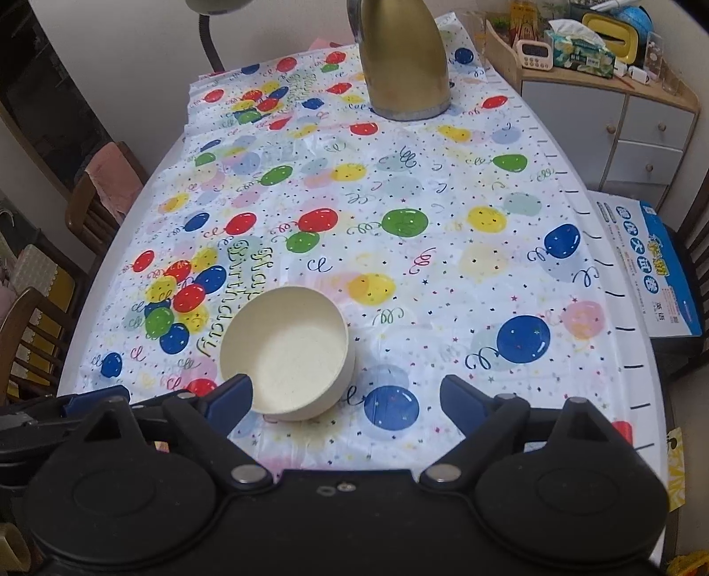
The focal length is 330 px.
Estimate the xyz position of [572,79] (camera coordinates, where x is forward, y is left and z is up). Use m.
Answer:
(0.439, -0.459, 0.455)

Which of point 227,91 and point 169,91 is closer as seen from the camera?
point 227,91

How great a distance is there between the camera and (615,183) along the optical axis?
63.5 centimetres

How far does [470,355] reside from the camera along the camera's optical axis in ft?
0.88

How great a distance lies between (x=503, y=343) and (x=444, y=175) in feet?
0.75

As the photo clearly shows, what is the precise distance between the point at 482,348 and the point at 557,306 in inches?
3.48

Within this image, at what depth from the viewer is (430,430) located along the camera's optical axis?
24.6cm

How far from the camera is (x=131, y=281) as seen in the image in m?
0.44

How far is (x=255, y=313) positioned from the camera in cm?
28.6

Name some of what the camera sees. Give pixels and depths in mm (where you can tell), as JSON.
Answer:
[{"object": "tall gold metal jug", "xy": [401, 58], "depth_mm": 384}, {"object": "blue printed box", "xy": [652, 270]}]

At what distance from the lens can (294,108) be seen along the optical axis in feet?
1.81

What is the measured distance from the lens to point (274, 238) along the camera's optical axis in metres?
0.39

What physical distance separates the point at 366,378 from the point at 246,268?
199 mm

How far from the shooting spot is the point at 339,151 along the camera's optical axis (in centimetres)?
45.4

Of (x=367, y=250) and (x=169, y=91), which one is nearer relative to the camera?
(x=367, y=250)

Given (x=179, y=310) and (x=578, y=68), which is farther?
(x=578, y=68)

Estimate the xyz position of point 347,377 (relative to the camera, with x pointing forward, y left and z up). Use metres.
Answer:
(0.253, 0.000, -0.059)

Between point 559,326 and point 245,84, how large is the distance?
77.7 cm
